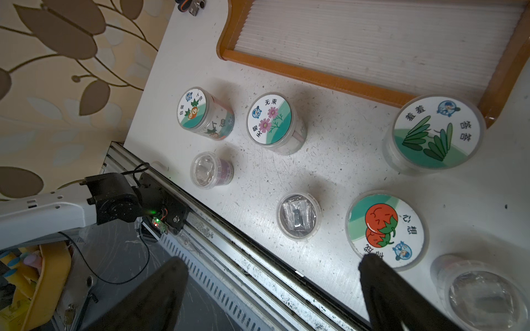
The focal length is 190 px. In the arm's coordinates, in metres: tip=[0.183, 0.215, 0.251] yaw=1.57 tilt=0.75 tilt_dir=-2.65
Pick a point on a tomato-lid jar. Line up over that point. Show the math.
Tomato-lid jar: pixel (385, 229)
Going straight down, the gripper lands at: (327, 219)
Gap right in the image ≈ 0.073 m
Gap up in the image ≈ 0.002 m
Image right, in the arm's axes = (cos(yaw), sin(yaw)) = (cos(1.57), sin(1.57)) = (0.001, 1.000)
Image up, in the arm's axes = (-sin(yaw), cos(yaw)) = (-1.000, 0.001)
Move = gap right × image right + gap up × image up = 0.073 × (0.001, 1.000) + 0.002 × (-1.000, 0.001) = (-0.002, 0.073) m
New position = tip + move = (0.183, 0.215) + (-0.002, 0.073) = (0.181, 0.288) m
Distance to move = √((-0.002)² + 0.073²) = 0.073 m
Lined up to begin with (within 0.02 m)? 0.073 ≥ 0.02, so no
